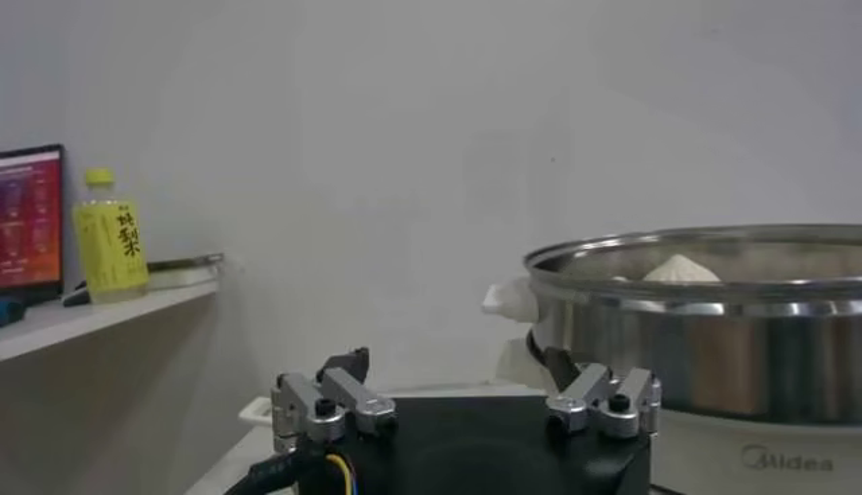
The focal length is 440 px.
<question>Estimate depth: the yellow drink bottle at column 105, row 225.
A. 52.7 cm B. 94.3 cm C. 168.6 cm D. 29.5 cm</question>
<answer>A. 52.7 cm</answer>
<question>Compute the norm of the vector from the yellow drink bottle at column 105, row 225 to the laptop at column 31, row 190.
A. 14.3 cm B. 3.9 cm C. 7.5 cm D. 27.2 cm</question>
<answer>D. 27.2 cm</answer>
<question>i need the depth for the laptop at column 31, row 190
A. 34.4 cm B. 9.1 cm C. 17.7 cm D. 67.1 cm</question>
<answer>D. 67.1 cm</answer>
